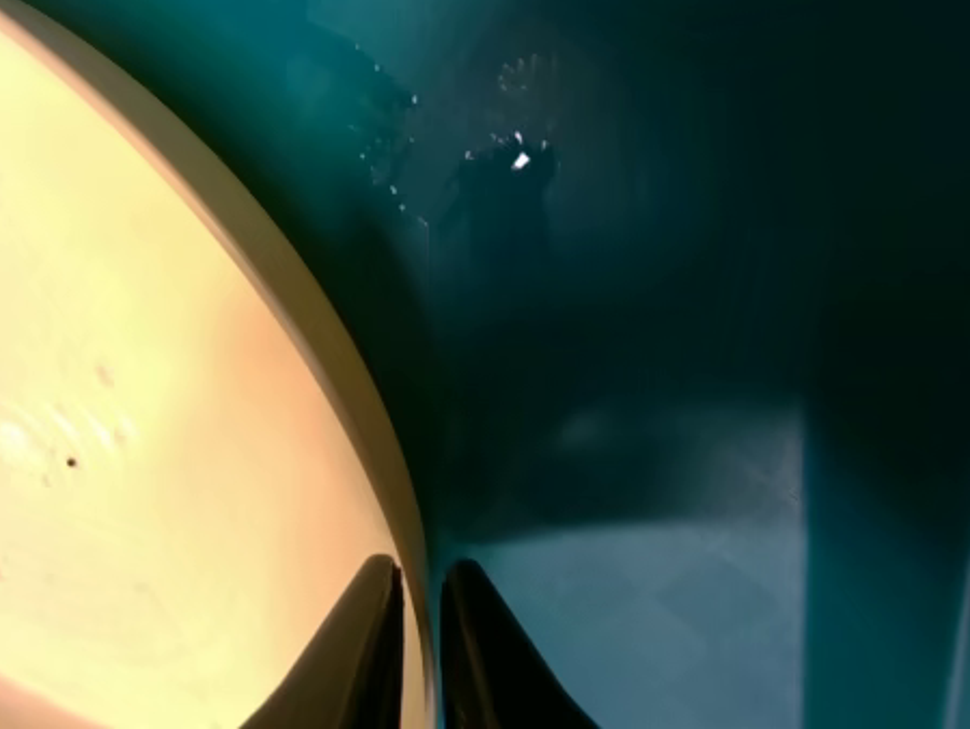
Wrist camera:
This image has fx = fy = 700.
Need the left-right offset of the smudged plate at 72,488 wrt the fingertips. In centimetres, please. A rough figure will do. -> Just about 6 cm to the left.
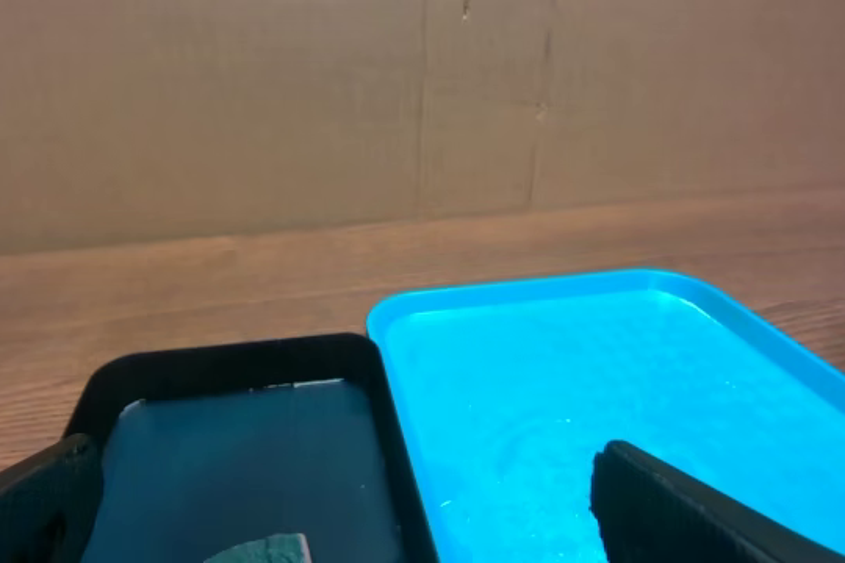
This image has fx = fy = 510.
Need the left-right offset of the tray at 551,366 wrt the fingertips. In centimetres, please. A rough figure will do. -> Just about 15 cm to the right.
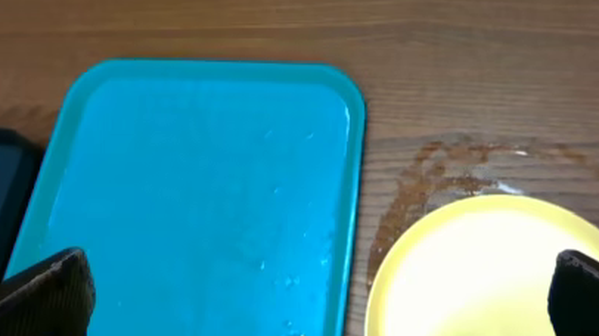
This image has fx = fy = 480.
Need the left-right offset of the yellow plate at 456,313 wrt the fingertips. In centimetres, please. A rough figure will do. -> Just about 9 cm to the right.
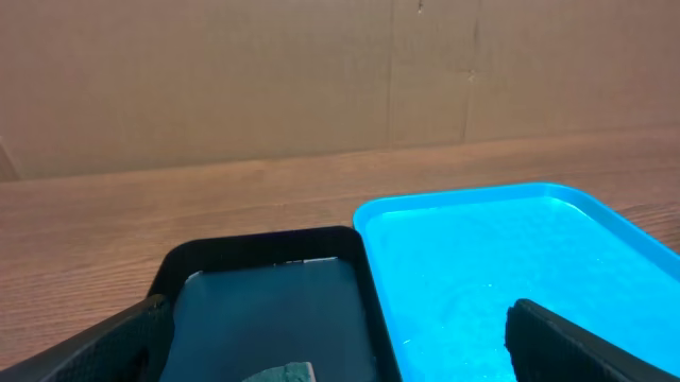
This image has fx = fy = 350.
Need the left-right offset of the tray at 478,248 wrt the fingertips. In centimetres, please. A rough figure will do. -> Just about 15 cm to the right.
